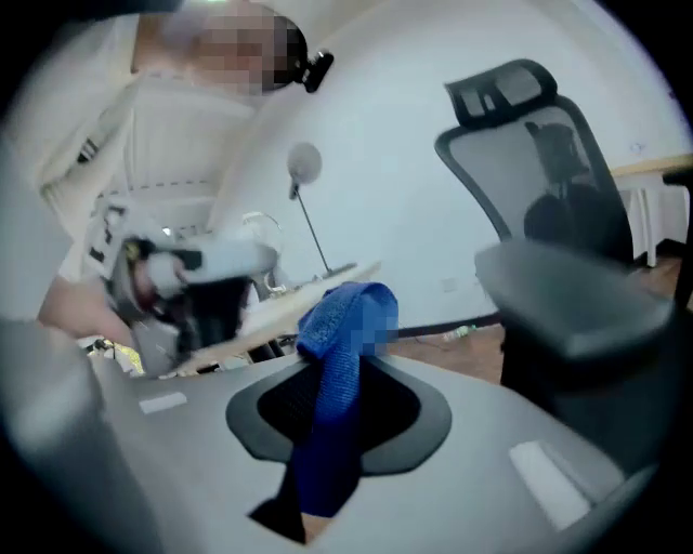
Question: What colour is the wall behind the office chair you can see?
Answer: The wall is white.

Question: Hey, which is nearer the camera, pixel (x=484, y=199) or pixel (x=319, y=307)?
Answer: pixel (x=319, y=307)

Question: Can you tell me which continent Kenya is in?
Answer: Kenya is in Africa.

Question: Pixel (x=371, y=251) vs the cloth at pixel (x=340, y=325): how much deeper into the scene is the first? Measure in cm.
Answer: 102.6 centimeters

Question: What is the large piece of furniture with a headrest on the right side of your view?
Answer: A mesh-backed office chair.

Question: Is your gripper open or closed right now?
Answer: It looks closed on the blue fabric in front of you, though the jaws are hard to make out.

